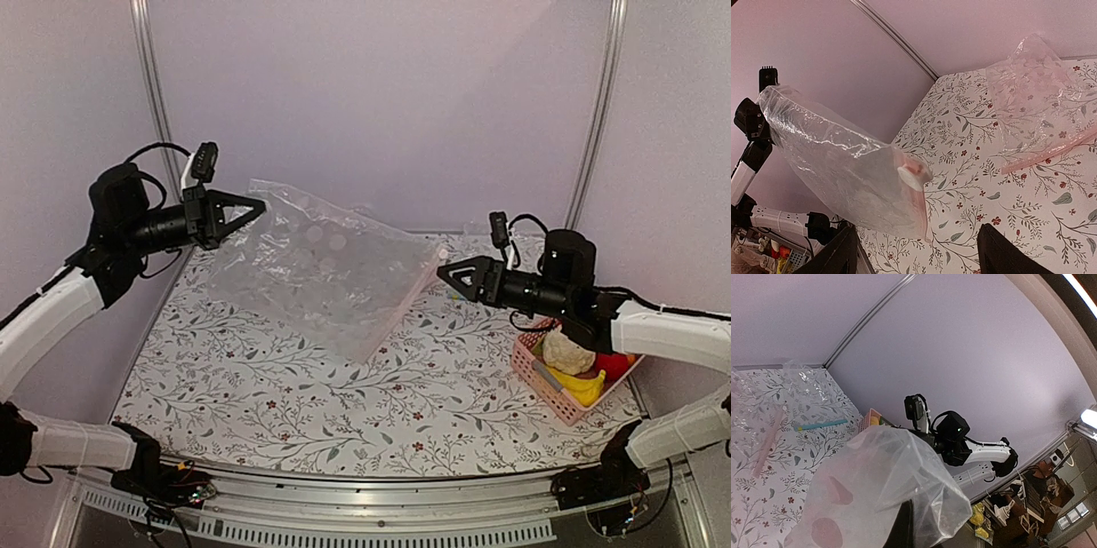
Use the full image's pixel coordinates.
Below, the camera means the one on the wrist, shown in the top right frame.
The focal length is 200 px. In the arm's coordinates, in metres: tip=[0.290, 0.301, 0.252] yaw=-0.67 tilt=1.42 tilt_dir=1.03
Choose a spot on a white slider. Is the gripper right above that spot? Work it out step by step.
White slider: at (912, 177)
Going straight down, the gripper lands at: (1030, 270)
Gap right in the image ≈ -0.005 m
Gap up in the image ≈ 0.048 m
Image right, in the arm's axes = (cos(yaw), sin(yaw)) = (cos(-0.67), sin(-0.67)) = (0.784, -0.621)
Image up, in the arm's axes = (-sin(yaw), cos(yaw)) = (0.621, 0.784)
Move = gap right × image right + gap up × image up = -0.005 × (0.784, -0.621) + 0.048 × (0.621, 0.784) = (0.026, 0.041) m
Target = tip + move = (0.290, 0.301) + (0.026, 0.041) = (0.316, 0.342) m
Distance to move = √(0.026² + 0.041²) = 0.049 m
Lined up (within 0.02 m)? 0.049 ≥ 0.02, so no
